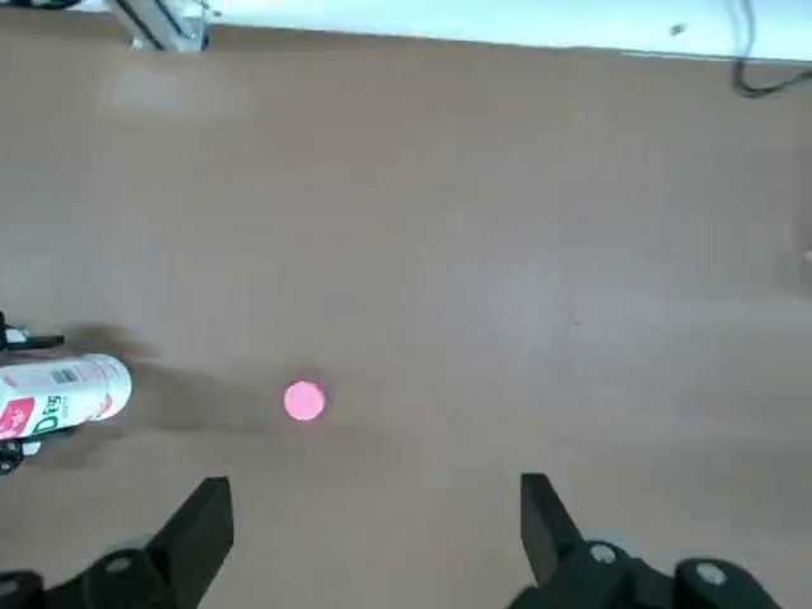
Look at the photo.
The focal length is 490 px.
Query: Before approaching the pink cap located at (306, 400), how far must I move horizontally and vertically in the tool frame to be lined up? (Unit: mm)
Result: Left by 97 mm and down by 81 mm.
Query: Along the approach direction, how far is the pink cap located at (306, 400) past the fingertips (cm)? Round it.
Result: 34 cm.
